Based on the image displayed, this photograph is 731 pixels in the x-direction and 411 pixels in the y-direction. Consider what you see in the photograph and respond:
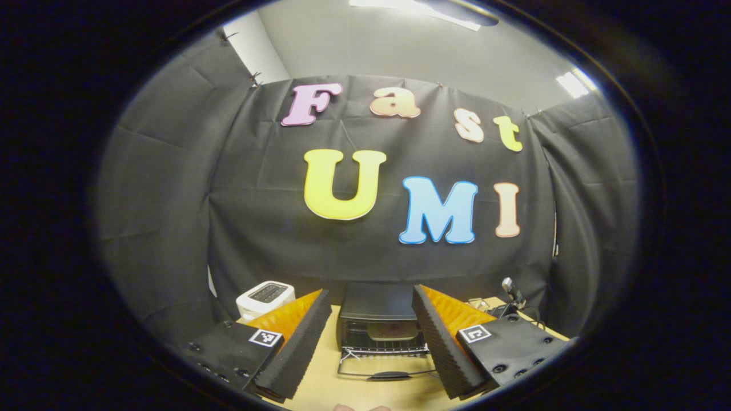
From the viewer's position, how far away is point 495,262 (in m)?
0.725

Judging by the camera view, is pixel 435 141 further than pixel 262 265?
Yes

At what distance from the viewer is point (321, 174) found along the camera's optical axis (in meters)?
0.771

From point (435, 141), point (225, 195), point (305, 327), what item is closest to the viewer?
point (305, 327)

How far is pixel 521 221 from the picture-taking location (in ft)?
2.440

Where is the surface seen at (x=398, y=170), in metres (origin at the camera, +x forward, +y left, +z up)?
(0.795, -0.146, 0.197)

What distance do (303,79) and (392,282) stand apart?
4.730 feet

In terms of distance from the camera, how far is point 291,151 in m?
0.784

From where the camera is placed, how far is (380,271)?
0.733 meters

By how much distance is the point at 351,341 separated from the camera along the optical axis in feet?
1.402

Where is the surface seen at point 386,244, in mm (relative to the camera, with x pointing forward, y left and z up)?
(743, -85, -165)

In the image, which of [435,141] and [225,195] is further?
[435,141]

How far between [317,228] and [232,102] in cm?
100.9

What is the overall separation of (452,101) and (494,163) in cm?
53.0

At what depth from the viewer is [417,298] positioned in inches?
5.21

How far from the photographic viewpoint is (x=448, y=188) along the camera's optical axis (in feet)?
2.566

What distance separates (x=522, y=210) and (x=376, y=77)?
131.0 centimetres
